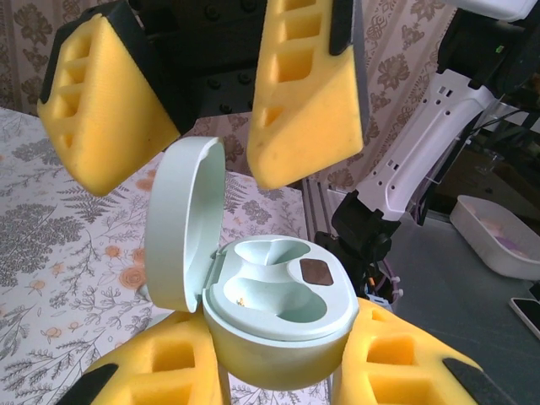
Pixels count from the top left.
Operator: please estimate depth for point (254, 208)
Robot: about 25.1in
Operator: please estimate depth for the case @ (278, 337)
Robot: about 2.6in
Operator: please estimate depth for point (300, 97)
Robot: about 3.3in
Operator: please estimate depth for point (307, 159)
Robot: about 3.6in
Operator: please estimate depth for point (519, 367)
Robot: about 20.0in
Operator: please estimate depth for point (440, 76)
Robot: about 15.2in
